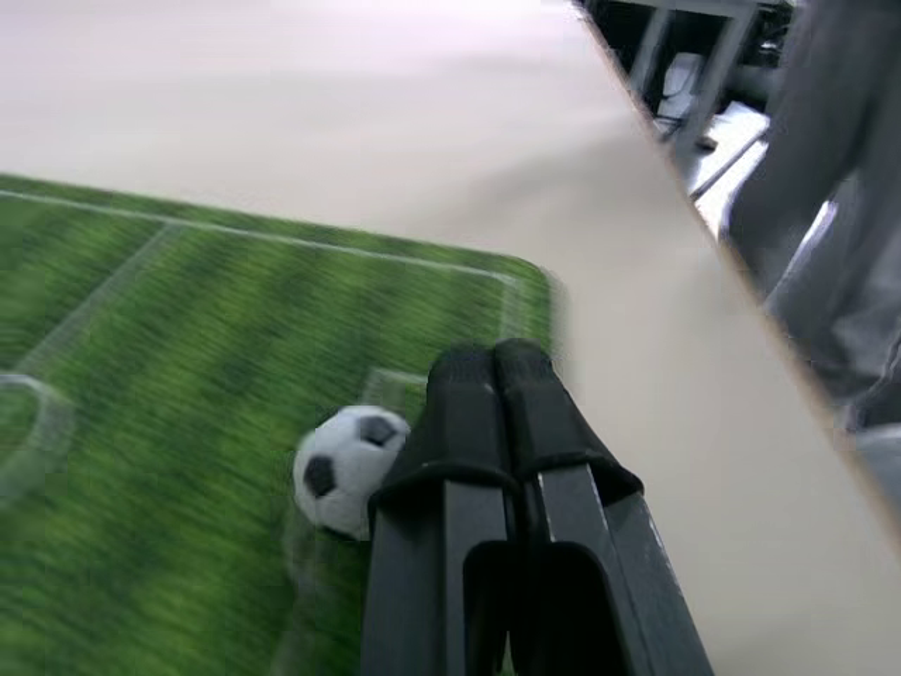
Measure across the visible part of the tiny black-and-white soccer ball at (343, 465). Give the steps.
Physical size: about 2.3 cm
Edge pixels: (320, 526), (366, 406)
Size in the image = sqrt((366 - 320)^2 + (526 - 406)^2) = 129 px
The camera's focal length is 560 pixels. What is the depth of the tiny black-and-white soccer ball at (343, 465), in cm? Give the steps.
Distance from the camera = focal length * physical size / size in the image = 560 * 2.3 / 129 = 10.0 cm
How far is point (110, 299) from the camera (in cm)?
14.9
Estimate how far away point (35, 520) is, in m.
0.10
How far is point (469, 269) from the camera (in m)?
0.17
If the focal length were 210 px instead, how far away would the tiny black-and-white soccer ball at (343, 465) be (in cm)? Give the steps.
Distance from the camera = focal length * physical size / size in the image = 210 * 2.3 / 129 = 3.7 cm
